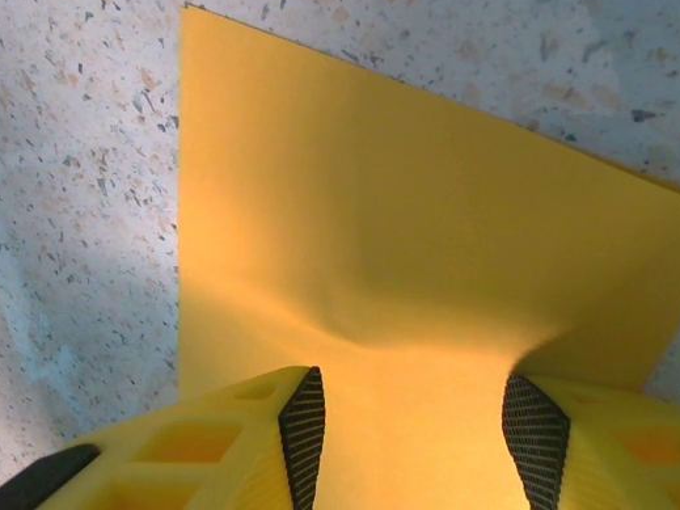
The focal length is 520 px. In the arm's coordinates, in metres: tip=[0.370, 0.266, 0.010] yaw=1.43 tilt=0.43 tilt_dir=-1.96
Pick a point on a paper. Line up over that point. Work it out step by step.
Paper: pixel (383, 235)
Where the gripper would land: (432, 377)
Error right in the picture: about -0.009 m
Error up in the picture: about 0.028 m
Picture right, in the arm's axes = (cos(yaw), sin(yaw)) = (cos(1.43), sin(1.43)) = (0.140, 0.990)
Picture up, in the arm's axes = (-sin(yaw), cos(yaw)) = (-0.990, 0.140)
Move = error right * picture right + error up * picture up = -0.009 * (0.140, 0.990) + 0.028 * (-0.990, 0.140) = (-0.029, -0.005) m
Target = tip + move = (0.370, 0.266) + (-0.029, -0.005) = (0.341, 0.261) m
Distance to move = sqrt((-0.029)^2 + (-0.005)^2) = 0.029 m
Lined up before moving (within 0.02 m)? 0.029 >= 0.02, so no
